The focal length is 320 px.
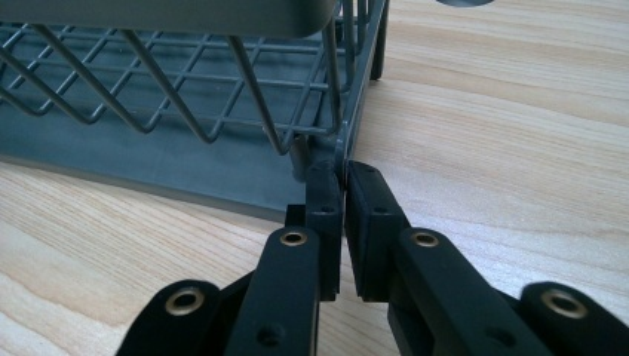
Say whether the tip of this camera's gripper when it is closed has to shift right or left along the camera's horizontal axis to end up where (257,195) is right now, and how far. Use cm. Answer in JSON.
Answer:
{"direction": "left", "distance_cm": 3.1}

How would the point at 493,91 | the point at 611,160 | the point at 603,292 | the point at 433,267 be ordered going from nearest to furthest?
the point at 433,267 < the point at 603,292 < the point at 611,160 < the point at 493,91

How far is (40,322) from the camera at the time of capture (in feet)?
0.45

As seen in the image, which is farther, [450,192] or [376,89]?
[376,89]

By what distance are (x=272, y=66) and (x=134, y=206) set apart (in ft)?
0.32

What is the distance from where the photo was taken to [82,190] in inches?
6.57

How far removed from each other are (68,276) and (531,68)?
0.816 feet

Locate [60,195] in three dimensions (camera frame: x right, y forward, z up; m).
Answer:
(-0.133, 0.168, -0.009)

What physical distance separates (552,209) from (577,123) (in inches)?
1.96

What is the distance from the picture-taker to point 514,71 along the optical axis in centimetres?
17.0

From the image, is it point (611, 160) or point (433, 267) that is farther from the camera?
point (611, 160)

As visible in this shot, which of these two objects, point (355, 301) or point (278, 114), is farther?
point (278, 114)

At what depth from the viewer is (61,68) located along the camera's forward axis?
190 mm

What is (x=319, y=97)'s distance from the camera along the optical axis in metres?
0.15

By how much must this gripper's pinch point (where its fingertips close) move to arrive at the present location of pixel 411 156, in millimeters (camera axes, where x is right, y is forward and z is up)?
(37, 40, 17)

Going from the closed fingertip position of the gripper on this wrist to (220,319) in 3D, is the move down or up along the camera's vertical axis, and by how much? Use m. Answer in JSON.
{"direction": "down", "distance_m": 0.019}

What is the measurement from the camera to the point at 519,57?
6.85 inches

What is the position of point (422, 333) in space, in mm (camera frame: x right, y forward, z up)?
(22, 64, -31)

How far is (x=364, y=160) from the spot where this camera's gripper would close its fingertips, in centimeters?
4.6

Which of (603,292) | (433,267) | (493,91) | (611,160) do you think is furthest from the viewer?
(493,91)

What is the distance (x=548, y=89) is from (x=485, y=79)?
0.03 m

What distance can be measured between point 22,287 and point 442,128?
208 mm

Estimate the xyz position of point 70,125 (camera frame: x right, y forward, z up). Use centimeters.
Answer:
(-13.0, 17.0, 2.8)

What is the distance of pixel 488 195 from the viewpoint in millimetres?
138

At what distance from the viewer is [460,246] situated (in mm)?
129

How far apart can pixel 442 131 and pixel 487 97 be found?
0.106ft

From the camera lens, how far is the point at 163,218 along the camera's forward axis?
152mm
